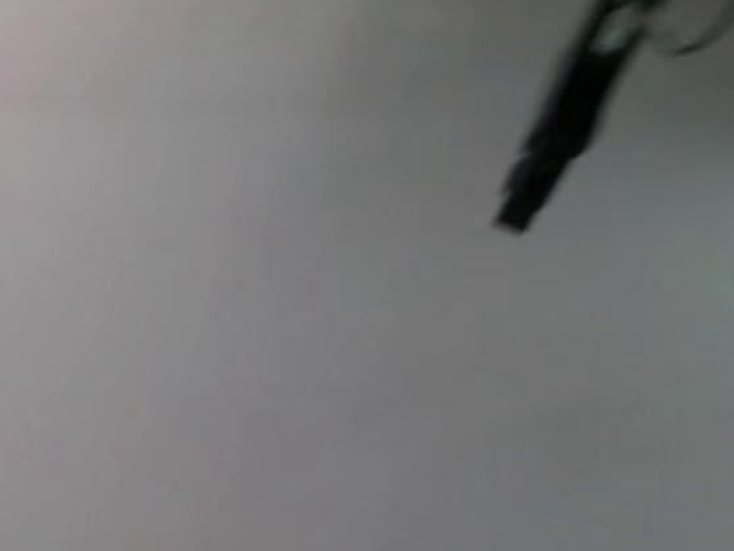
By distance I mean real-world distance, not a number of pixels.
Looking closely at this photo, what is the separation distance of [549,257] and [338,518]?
0.161m

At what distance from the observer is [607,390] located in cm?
39.7

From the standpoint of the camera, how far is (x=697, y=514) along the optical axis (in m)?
0.411

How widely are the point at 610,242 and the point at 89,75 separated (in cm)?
25.5

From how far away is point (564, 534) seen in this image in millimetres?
400

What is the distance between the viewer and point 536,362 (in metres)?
0.392

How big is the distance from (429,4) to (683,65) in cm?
12.7

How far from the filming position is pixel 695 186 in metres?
0.397

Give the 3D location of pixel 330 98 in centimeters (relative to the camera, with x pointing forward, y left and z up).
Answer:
(37.4, 1.7, 8.2)

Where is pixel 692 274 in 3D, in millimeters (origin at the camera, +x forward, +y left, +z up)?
(399, -160, 1)

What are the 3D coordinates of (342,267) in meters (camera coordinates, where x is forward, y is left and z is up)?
(0.377, 0.011, 0.004)

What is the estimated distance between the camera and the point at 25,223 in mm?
363

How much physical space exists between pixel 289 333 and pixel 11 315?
12.4cm

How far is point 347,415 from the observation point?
0.380m

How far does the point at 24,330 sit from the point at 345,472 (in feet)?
0.523

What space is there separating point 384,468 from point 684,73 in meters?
0.240

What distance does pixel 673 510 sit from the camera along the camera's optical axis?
408 mm

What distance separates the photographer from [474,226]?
384 millimetres
